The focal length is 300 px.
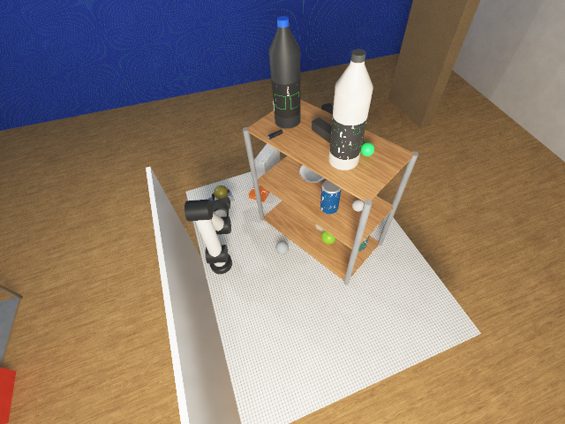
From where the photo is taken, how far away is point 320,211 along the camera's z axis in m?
1.099

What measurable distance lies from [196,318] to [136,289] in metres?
0.957

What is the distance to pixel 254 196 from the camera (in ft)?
4.817

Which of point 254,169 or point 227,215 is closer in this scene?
point 254,169

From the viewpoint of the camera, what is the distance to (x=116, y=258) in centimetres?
216.4

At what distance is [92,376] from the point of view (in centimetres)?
170.4

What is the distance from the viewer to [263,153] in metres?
1.406

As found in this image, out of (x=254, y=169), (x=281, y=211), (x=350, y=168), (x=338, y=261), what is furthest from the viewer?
(x=281, y=211)

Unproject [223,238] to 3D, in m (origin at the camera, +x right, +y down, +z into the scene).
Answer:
(-0.266, 0.118, 1.364)

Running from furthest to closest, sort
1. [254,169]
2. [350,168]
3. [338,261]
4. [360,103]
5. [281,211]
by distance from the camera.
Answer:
1. [281,211]
2. [338,261]
3. [254,169]
4. [350,168]
5. [360,103]

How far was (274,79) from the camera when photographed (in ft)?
2.862

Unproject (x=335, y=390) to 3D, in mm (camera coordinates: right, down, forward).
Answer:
(171, 584, 983)

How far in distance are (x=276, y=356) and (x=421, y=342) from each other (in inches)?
20.09

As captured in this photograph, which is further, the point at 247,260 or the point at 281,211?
the point at 281,211

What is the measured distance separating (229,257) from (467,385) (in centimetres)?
142.8

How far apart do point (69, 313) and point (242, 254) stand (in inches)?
56.33

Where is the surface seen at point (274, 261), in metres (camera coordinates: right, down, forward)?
(-0.036, 0.212, 1.277)

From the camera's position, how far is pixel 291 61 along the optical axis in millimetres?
824

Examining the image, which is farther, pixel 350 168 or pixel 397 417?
pixel 397 417

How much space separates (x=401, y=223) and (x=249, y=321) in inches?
58.97

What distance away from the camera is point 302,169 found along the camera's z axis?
1.209 metres

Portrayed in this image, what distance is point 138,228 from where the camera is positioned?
7.592 ft

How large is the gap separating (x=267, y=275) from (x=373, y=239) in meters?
0.485
